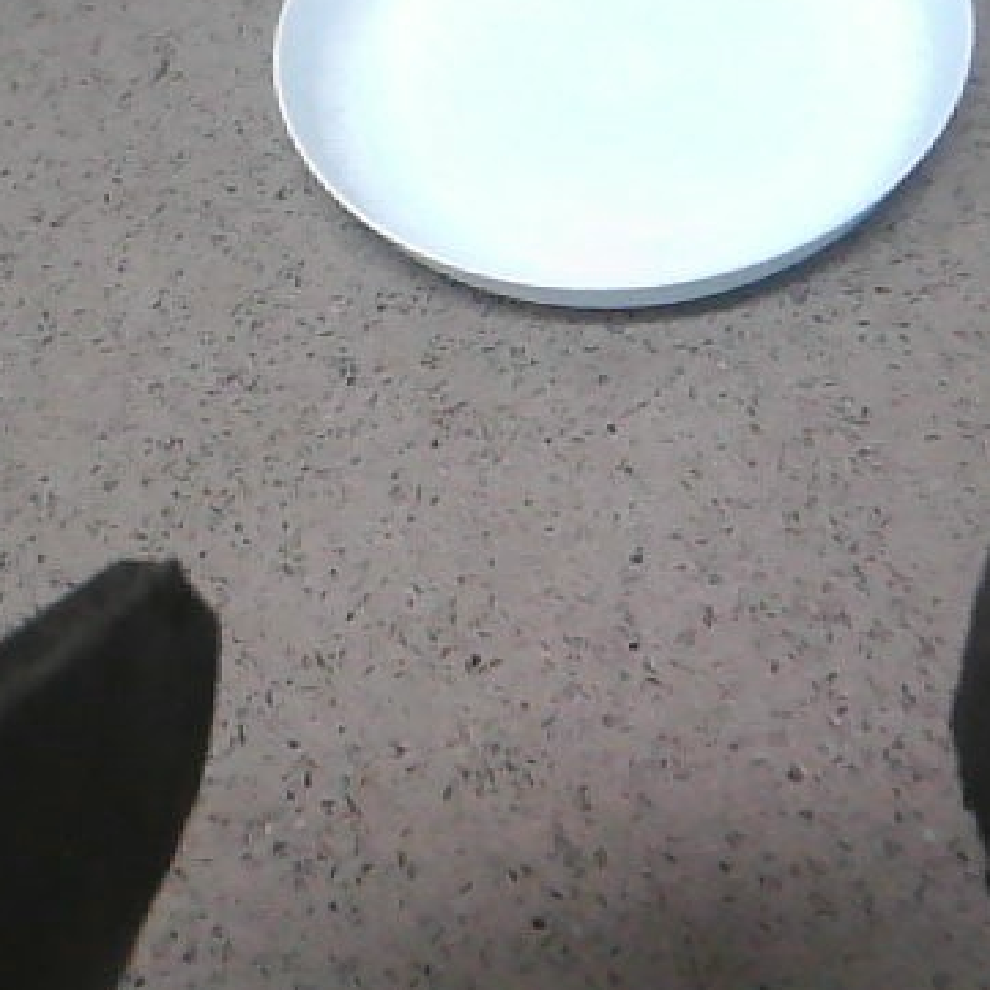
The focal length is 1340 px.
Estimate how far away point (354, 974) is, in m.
0.246
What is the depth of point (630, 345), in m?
0.322
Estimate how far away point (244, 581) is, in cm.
29.3
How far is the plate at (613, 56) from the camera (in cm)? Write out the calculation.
Real size ~ 18.1 cm
Opposite edges: (274, 57), (969, 57)
Apparent size = 969 - 274 = 695 px
Distance from the camera = focal length * real size / apparent size = 1340 * 18.1 / 695 = 34.9 cm
